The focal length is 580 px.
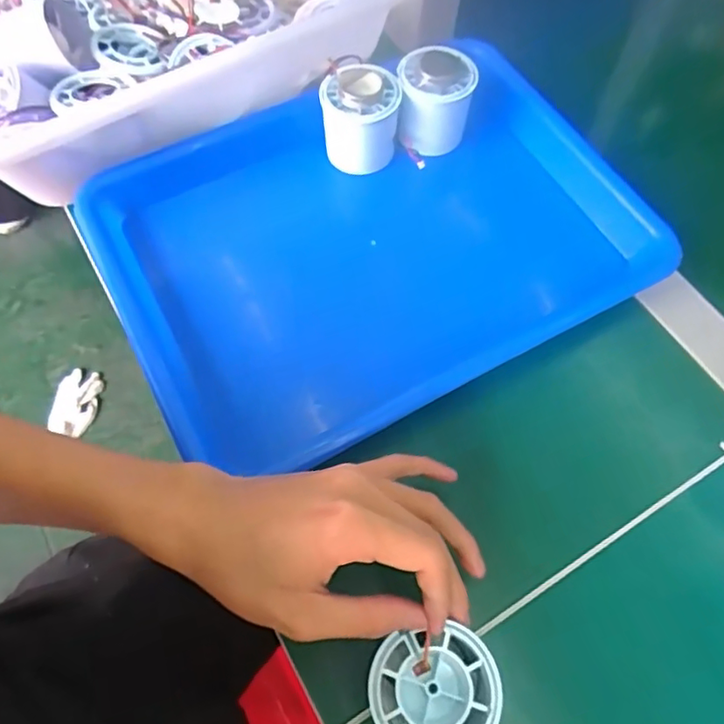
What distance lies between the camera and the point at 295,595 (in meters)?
0.238

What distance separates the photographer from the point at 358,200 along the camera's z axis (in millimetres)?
454

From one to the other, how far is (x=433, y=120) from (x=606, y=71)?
1.366ft

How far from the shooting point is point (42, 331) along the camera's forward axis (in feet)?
3.940

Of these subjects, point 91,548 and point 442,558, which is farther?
point 91,548

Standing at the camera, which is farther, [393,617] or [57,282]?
[57,282]

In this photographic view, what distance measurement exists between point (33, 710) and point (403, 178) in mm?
423

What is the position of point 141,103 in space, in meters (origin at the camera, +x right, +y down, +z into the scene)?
(-0.131, -0.154, 0.345)

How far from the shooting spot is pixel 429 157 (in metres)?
0.431

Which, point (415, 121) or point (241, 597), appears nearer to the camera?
point (241, 597)

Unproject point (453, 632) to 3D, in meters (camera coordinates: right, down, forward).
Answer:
(0.041, 0.121, 0.259)

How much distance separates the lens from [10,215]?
1.136 metres

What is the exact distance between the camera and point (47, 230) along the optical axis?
1266mm

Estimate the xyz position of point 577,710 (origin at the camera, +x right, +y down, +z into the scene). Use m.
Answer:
(0.136, 0.219, 0.365)

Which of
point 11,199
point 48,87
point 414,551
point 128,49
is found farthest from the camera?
point 11,199

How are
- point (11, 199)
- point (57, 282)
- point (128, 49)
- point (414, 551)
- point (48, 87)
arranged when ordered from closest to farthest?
point (414, 551) < point (48, 87) < point (128, 49) < point (11, 199) < point (57, 282)

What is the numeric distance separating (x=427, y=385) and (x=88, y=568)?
0.276 m

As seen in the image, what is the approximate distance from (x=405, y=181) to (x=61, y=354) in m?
0.987

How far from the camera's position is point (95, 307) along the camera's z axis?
1201 mm

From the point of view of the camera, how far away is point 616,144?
2.626ft

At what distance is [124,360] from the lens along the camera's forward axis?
45.72 inches

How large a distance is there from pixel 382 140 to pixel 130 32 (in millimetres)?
199

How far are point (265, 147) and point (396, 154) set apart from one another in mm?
97
